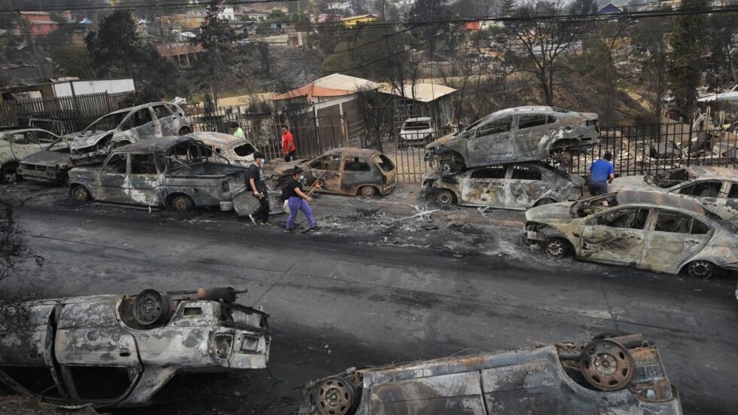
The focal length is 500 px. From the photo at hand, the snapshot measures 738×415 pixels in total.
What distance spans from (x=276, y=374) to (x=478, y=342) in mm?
2755

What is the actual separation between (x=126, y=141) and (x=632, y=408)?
15.3 meters

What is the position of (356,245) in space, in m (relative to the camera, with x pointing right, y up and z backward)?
(-0.26, -0.80, -10.65)

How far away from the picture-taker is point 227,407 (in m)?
5.75

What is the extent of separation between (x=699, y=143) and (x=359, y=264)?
14.6 meters

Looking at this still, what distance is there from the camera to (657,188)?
1128cm

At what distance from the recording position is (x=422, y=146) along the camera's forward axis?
23.7 meters

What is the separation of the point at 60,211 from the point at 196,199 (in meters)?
4.04

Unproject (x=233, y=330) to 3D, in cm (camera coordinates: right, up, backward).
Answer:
(-146, -132, -538)

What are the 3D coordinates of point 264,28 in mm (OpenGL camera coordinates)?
(-15025, 25711, -72062)

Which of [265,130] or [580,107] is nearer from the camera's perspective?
[265,130]

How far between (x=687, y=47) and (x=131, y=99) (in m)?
26.2

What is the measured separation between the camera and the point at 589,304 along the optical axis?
796cm

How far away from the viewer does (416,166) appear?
1934 cm

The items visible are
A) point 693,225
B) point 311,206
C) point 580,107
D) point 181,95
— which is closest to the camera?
point 693,225

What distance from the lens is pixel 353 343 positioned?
6.92 metres

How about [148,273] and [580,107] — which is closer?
[148,273]

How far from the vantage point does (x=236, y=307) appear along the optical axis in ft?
18.8

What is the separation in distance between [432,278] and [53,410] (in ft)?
19.3

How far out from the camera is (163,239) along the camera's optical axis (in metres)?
11.0

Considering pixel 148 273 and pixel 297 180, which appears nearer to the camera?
pixel 148 273

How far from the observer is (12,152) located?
15.7m

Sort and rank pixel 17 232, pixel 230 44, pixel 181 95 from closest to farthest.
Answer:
pixel 17 232, pixel 181 95, pixel 230 44
